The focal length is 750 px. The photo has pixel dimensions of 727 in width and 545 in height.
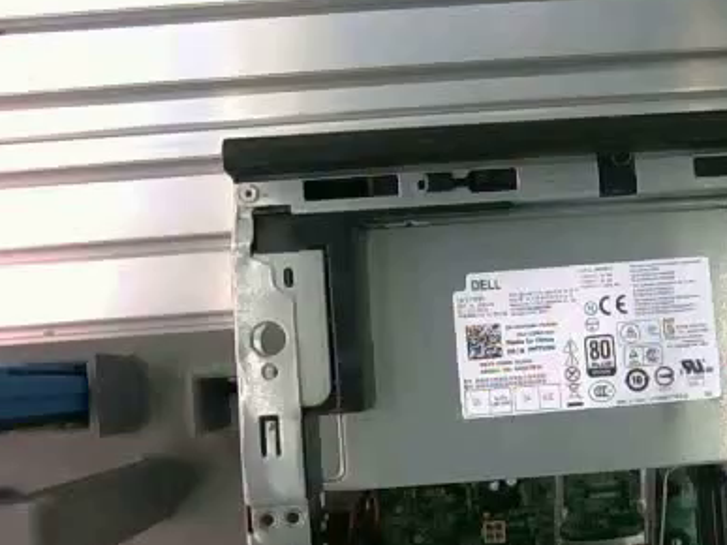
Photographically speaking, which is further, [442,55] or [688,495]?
[442,55]

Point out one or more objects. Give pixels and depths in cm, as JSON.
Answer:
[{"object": "white label", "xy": [581, 342], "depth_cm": 21.4}]

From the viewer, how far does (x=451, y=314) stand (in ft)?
0.715

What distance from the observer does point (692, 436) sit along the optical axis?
208mm

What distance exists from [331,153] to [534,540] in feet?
0.728

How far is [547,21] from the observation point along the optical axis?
1.288 ft

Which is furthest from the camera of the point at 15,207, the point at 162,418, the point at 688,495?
the point at 15,207

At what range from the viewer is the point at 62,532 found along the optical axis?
24.6 cm

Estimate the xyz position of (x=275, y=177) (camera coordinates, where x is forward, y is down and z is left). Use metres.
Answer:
(0.218, -0.026, 0.024)

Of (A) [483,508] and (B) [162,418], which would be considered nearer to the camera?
(A) [483,508]

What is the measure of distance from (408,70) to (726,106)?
16.6 centimetres

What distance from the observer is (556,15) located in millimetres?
393

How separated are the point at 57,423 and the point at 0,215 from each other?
0.438ft

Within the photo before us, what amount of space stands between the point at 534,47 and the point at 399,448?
25.6cm

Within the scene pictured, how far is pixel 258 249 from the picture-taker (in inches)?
8.43

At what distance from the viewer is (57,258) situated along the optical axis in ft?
1.305

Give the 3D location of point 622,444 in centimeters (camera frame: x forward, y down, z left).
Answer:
(20.9, 5.0, -7.6)

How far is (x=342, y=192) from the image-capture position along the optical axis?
0.216 m
